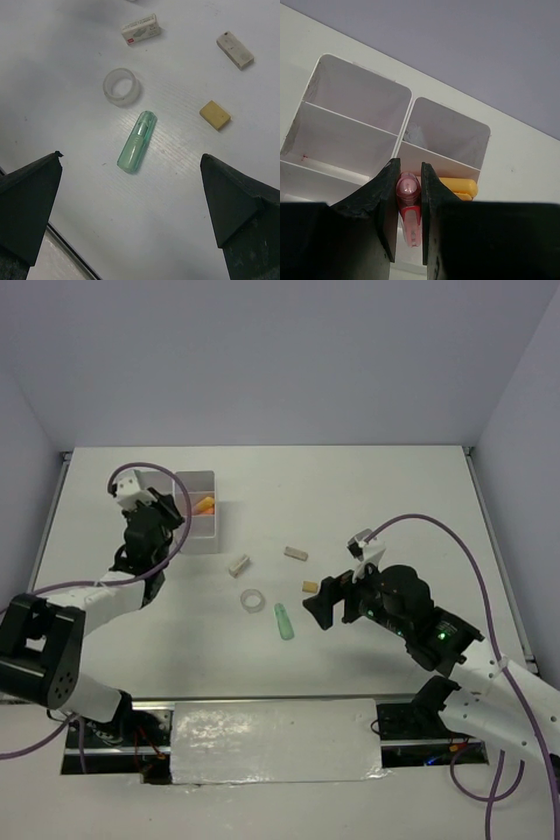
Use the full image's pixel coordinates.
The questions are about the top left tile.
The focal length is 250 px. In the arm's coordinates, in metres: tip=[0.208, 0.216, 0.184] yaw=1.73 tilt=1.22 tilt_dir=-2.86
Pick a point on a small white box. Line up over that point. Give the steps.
Small white box: at (140, 29)
Spot straight below the gripper: (176, 186)
Offset right in the picture ≈ -0.038 m
Offset up in the picture ≈ 0.219 m
Picture right, in the arm's axes = (cos(yaw), sin(yaw)) = (cos(1.73), sin(1.73)) = (-0.159, 0.987)
Picture up, in the arm's axes = (-sin(yaw), cos(yaw)) = (-0.987, -0.159)
Move = offset right × picture right + offset up × picture up = -0.038 × (-0.159, 0.987) + 0.219 × (-0.987, -0.159) = (-0.210, -0.072) m
New position = tip + move = (0.208, 0.216) + (-0.210, -0.072) = (-0.002, 0.144) m
Length of the move = √((-0.210)² + (-0.072)²) = 0.222 m
Lined up already (within 0.02 m)? 0.222 ≥ 0.02, so no
